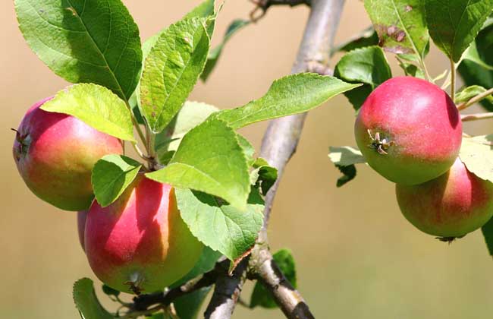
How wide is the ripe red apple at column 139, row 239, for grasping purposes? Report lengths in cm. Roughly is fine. Close to 6 cm.
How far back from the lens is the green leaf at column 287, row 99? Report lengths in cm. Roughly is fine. Somewhere near 54 cm.
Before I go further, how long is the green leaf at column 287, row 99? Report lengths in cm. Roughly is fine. I make the green leaf at column 287, row 99 about 8 cm.
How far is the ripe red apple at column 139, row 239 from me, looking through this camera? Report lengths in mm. Looks like 559 mm.
